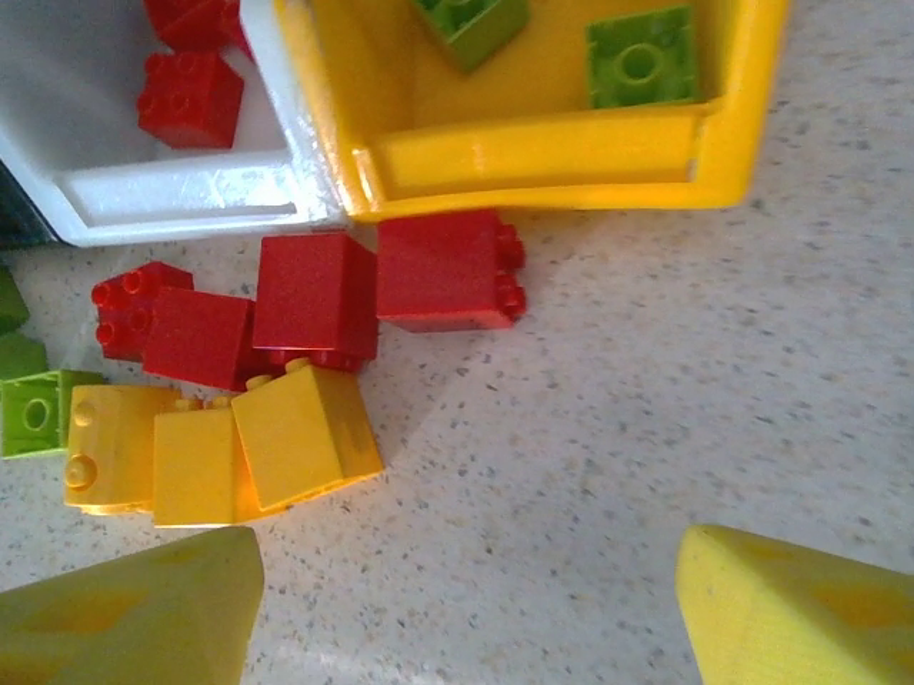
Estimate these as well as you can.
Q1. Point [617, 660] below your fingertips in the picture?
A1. yes

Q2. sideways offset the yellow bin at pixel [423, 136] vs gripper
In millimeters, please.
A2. 12 to the left

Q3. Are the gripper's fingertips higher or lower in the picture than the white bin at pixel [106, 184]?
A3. lower

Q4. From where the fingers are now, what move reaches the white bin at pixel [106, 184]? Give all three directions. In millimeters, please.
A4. 126 to the left; 38 up; 132 forward

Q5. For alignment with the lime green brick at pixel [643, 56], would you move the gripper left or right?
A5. right

